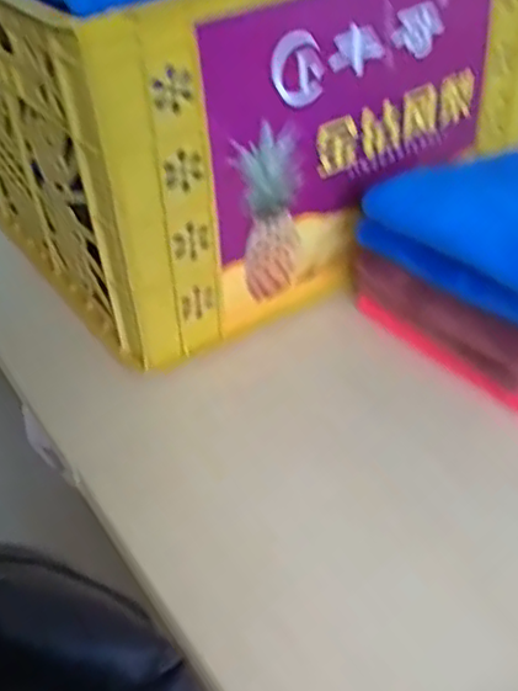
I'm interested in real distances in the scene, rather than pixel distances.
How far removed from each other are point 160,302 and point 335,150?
0.187 metres

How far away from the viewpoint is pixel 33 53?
0.527 metres

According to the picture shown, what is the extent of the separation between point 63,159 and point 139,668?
0.490 m

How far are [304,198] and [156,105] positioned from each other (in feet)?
0.543

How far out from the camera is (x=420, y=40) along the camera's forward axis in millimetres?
618

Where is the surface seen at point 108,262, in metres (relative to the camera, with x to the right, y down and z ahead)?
(-0.116, -0.064, 0.589)

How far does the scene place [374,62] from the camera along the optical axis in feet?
1.964

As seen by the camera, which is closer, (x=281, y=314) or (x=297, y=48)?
(x=297, y=48)

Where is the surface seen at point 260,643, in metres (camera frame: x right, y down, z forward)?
(0.001, 0.203, 0.530)

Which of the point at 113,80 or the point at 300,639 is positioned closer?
the point at 113,80

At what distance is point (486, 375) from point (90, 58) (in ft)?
1.140

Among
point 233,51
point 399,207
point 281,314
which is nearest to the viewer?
point 233,51

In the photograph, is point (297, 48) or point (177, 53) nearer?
point (177, 53)

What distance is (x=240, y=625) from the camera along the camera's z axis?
0.535 meters

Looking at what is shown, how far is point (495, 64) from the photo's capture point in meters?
0.694

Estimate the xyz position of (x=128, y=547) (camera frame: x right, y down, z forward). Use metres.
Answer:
(-0.092, 0.142, 0.545)

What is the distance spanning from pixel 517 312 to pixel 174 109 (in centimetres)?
26.9

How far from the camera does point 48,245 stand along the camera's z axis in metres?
0.736

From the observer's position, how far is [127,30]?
0.455 meters

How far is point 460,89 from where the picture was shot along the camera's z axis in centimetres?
67.8

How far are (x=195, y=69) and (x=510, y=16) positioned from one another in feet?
1.083

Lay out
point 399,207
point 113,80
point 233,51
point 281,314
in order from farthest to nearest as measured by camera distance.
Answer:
point 281,314 → point 399,207 → point 233,51 → point 113,80

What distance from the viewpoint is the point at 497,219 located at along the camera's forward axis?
0.543 m
